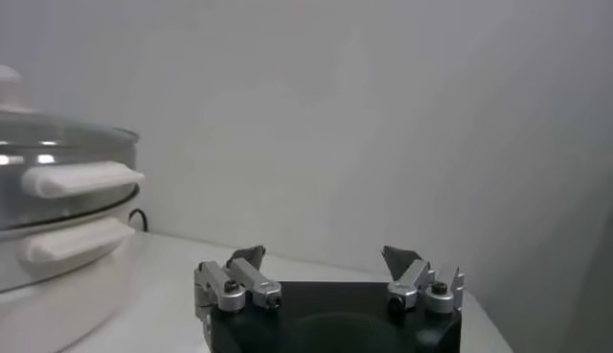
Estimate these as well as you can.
Prompt: What's the distance to the spot at column 310, row 134 from the camera position?
Response: 503 millimeters

Prompt: Measure the spot at column 367, row 109 to the spot at column 505, row 299, straight line.
Response: 377 millimeters

Prompt: please estimate depth for the spot at column 174, row 128
Response: 536 millimeters

Prompt: how far is the spot at column 85, row 60 from the spot at column 310, row 134 in real life
Response: 414 millimeters

